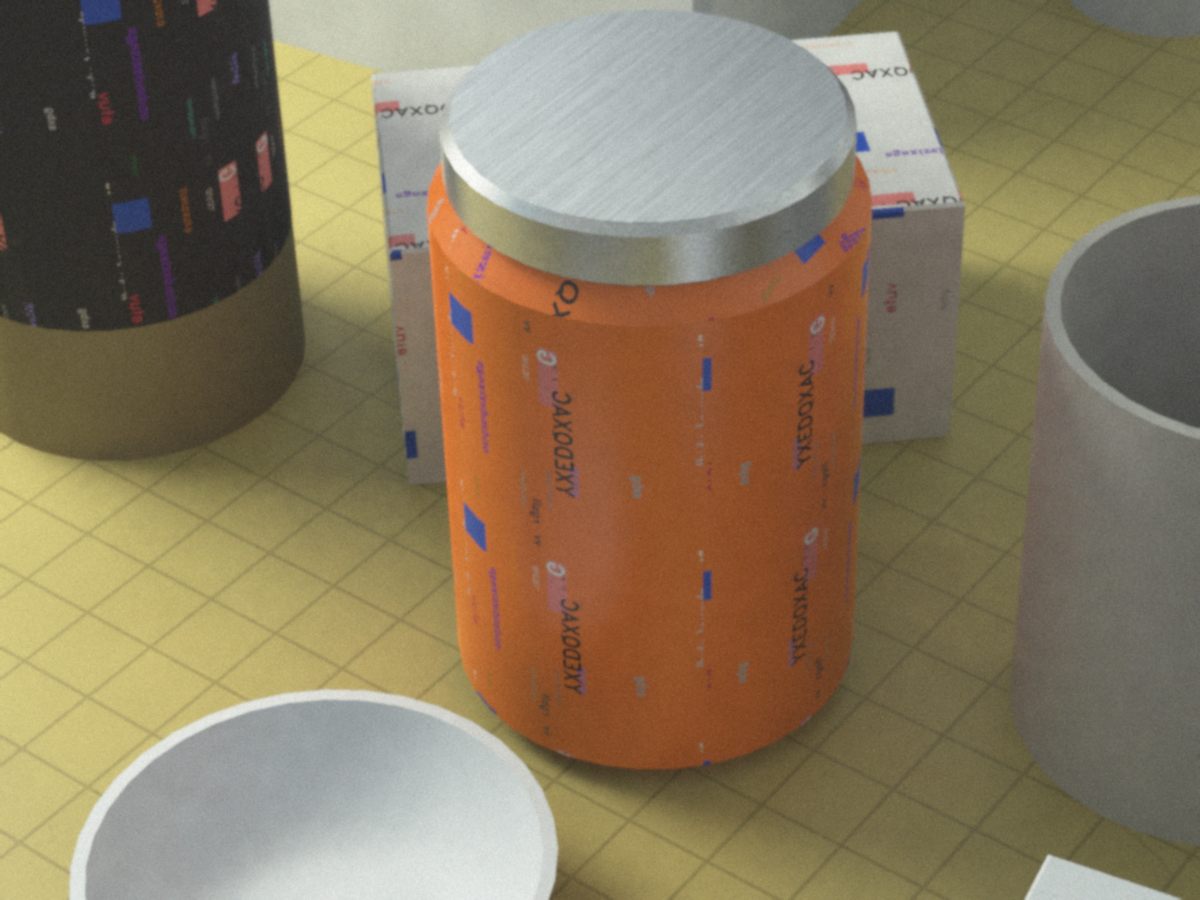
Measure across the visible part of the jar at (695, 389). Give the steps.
Real size ≈ 8.7 cm
Edges: (440, 389), (863, 389)
Size in pixels = 863 - 440 = 423 px
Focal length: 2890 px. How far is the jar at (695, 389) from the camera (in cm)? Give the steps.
Depth = focal length × real size / size in pixels = 2890 × 8.7 / 423 = 59.4 cm
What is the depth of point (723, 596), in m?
0.59
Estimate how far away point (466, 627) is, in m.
0.63
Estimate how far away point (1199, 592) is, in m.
0.57
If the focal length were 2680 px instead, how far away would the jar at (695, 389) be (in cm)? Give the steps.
Depth = focal length × real size / size in pixels = 2680 × 8.7 / 423 = 55.1 cm
